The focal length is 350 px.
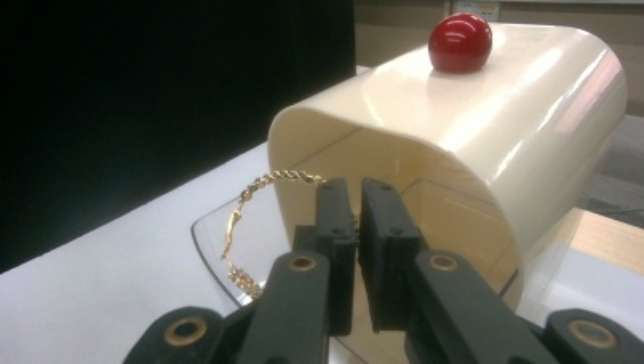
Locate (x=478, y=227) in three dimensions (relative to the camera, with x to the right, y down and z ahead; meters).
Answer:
(0.133, 0.039, 0.293)

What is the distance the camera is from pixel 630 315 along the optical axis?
0.272m

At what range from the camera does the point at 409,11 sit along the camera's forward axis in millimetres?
1614

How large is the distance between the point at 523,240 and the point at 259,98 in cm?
121.8

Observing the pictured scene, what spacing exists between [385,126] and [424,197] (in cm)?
23.2

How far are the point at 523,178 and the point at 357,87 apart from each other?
8.3 cm

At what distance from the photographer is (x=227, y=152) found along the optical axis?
3.947ft

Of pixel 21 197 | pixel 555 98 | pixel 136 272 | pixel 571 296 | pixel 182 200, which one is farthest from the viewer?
pixel 21 197

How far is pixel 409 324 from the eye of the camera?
0.074 meters

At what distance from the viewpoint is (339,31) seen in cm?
131.3

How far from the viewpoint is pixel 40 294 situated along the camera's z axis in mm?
352

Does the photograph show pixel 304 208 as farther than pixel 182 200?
No

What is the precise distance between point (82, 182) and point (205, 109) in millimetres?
394

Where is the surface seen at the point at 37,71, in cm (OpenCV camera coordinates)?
(-61.4, -24.0, 74.5)

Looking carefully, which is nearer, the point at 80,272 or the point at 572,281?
the point at 572,281

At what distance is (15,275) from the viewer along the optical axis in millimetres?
378

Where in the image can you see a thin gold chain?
(235,219)

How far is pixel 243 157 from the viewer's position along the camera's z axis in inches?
21.47
